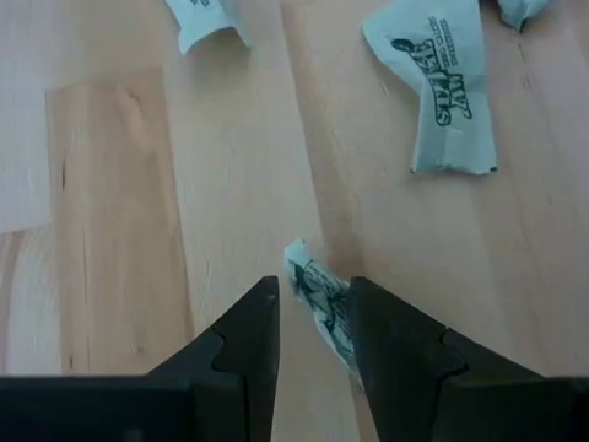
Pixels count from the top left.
Tell me which of point x=400, y=418 and point x=237, y=76 is more distant from the lens.
A. point x=400, y=418
B. point x=237, y=76
B. point x=237, y=76

Tell me the distance from the viewpoint to point x=519, y=76.
A. 25.2 centimeters
B. 12.7 centimeters
B. 12.7 centimeters

If you measured straight from point x=400, y=418 to point x=147, y=303 with a ruler, what would you get?
A. 8.2 centimeters
B. 4.6 centimeters
A. 8.2 centimeters

Measure the straight-line distance from point x=237, y=76 to point x=519, y=76.
A. 36.1 centimeters
B. 9.0 centimeters
C. 72.1 centimeters
D. 18.0 centimeters
B. 9.0 centimeters

From the camera, how far is point x=22, y=204?
A. 26.7 centimeters
B. 6.2 centimeters
C. 12.9 centimeters
C. 12.9 centimeters

how far between point x=22, y=204 and point x=38, y=295
A. 3.1 centimeters
B. 2.1 centimeters
A. 3.1 centimeters

distance from camera to point x=31, y=112?
A. 9.1 centimeters
B. 13.5 centimeters
B. 13.5 centimeters

